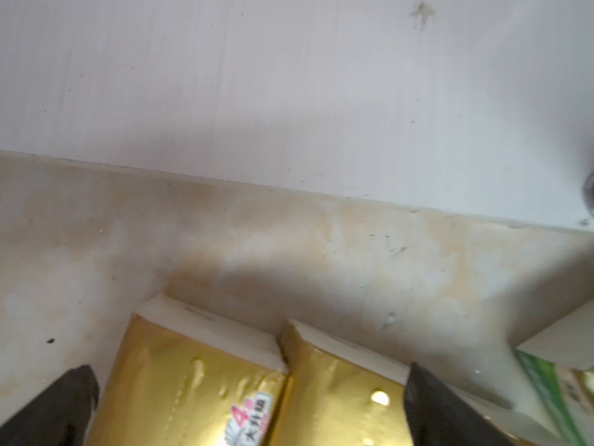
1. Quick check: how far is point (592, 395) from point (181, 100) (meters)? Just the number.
0.279
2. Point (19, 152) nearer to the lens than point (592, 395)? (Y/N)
Y
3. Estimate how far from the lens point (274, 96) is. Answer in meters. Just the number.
0.177
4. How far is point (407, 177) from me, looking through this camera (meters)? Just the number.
0.189
